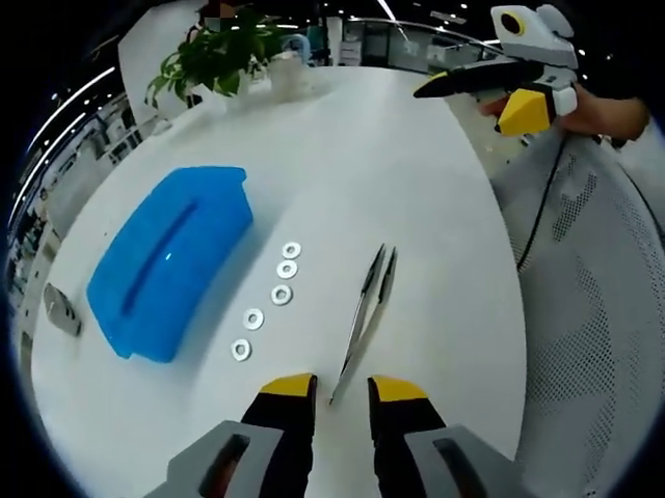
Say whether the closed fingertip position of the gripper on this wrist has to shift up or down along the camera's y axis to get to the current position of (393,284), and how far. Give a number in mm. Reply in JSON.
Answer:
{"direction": "up", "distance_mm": 46}

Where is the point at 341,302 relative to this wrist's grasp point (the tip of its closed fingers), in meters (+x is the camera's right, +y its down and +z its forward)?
(-0.005, -0.035, 0.037)

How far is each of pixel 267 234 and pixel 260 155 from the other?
0.165 meters

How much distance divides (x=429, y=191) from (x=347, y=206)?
95mm

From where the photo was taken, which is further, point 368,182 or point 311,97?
point 311,97

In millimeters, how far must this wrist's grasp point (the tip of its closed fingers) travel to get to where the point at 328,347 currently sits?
25

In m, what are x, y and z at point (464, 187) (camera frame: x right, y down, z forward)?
(0.147, -0.099, 0.225)

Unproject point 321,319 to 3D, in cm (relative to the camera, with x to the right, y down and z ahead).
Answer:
(-1.5, 3.5, 14.6)

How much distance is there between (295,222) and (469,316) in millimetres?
166

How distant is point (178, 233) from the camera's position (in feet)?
0.617

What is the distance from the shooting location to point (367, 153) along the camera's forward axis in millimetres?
260

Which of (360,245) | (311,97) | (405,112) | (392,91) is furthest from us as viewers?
(392,91)

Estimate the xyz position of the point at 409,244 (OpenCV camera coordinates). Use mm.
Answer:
(55, -20, 178)

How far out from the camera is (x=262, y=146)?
28.3 cm

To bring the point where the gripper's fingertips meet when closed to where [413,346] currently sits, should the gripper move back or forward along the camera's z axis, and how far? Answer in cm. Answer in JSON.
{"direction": "forward", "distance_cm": 1.9}

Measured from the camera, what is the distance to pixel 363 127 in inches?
12.32

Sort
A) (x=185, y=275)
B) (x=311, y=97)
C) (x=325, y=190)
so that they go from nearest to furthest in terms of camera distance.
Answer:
(x=185, y=275)
(x=325, y=190)
(x=311, y=97)

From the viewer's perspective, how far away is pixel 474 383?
11.7 centimetres

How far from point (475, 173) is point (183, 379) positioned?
393 mm

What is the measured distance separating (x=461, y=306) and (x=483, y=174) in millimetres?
219

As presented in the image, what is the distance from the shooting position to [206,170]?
6.49 inches

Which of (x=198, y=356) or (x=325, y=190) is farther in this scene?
(x=325, y=190)

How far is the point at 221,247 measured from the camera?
6.26 inches

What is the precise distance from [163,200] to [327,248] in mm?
189

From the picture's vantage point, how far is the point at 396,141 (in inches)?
11.12

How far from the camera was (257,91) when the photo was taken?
582 millimetres
